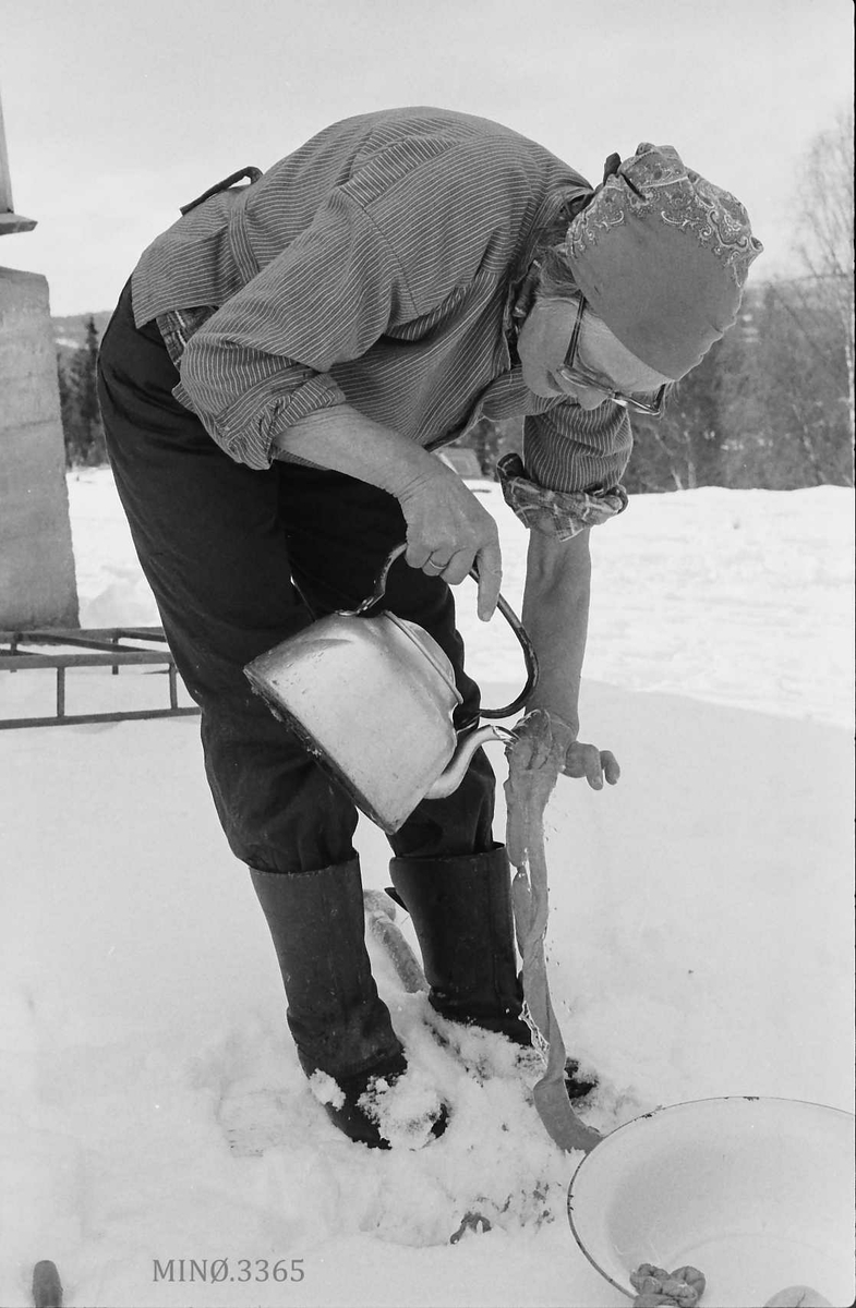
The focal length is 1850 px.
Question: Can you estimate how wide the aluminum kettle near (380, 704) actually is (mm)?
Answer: Looks like 281 millimetres.

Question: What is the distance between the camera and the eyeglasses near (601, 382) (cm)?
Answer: The camera is 206.4 centimetres from the eyeglasses near (601, 382).

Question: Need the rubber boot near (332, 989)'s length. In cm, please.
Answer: Roughly 36.1 centimetres.

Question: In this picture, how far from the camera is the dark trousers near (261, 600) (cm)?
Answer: Estimated at 223.4 centimetres.

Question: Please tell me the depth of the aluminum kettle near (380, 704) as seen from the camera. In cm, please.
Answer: I'd estimate 206.0 centimetres.

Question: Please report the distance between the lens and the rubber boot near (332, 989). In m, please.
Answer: Roughly 2.355 metres.

